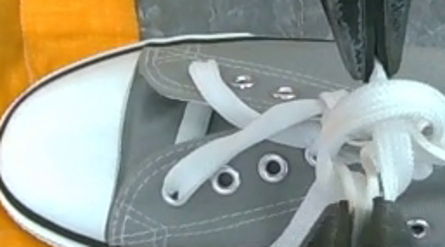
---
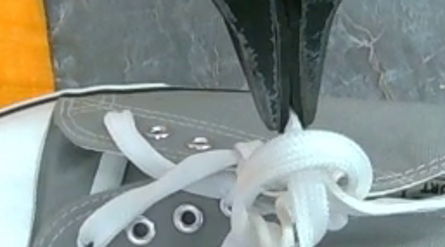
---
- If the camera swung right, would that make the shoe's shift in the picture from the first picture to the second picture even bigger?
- Yes.
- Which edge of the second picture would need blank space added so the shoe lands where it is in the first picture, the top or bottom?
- Bottom.
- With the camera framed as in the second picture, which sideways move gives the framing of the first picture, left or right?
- Left.
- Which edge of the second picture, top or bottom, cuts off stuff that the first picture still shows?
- Bottom.
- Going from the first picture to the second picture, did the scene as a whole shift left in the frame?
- Yes.
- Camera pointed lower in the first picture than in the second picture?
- Yes.
